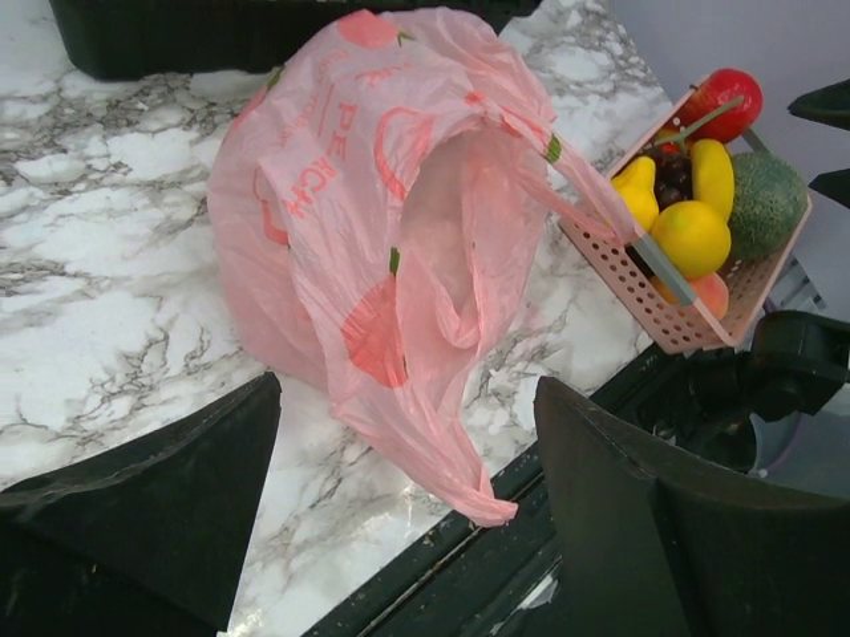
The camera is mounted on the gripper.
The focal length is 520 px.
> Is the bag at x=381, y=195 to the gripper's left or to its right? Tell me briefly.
left
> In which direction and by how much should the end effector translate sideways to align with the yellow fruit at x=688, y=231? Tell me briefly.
Approximately 24.1cm to the right.
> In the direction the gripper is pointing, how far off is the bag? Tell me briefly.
Close to 16.8cm.
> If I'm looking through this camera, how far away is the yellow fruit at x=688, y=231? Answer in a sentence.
Its depth is about 46.6cm.
